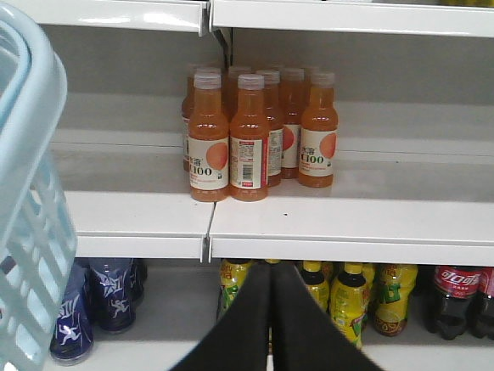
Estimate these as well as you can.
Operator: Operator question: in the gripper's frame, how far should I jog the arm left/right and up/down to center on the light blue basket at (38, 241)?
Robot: 11.3 cm to the left, then 2.8 cm down
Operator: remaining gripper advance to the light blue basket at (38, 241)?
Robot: About 8.7 cm
